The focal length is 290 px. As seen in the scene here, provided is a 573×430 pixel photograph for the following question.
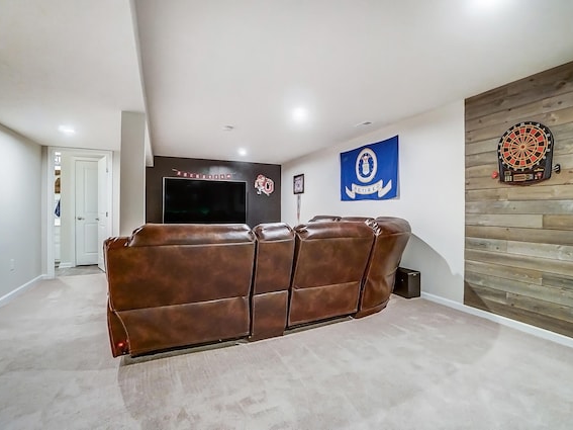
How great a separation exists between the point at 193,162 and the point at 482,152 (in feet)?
19.1

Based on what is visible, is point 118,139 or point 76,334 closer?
point 76,334

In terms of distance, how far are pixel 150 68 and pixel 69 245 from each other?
482 centimetres

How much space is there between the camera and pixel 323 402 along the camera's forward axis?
5.22 ft

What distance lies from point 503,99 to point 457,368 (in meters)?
2.52

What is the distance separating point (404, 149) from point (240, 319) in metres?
3.08

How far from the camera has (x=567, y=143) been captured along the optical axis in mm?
2285

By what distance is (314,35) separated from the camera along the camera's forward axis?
2045mm

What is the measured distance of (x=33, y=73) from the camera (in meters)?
2.23

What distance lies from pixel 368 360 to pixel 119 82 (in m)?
2.82

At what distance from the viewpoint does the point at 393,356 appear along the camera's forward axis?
209 cm

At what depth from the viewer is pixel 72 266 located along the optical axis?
5.80m

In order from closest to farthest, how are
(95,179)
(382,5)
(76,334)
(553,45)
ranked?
(382,5), (553,45), (76,334), (95,179)

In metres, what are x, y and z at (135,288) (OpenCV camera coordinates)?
(-0.97, 0.48, 1.93)

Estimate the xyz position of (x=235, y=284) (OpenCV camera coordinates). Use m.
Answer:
(-0.37, 0.52, 2.21)

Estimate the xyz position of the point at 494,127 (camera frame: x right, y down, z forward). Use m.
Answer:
(2.09, -0.87, 2.83)

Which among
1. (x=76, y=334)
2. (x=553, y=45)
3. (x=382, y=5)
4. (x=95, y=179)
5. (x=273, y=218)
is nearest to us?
(x=382, y=5)

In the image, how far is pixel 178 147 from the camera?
19.0ft

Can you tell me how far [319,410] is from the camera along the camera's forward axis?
153 cm

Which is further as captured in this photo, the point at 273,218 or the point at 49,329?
the point at 273,218

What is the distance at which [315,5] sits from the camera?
1739mm

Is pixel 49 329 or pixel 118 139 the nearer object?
pixel 49 329

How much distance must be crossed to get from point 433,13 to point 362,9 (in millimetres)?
450
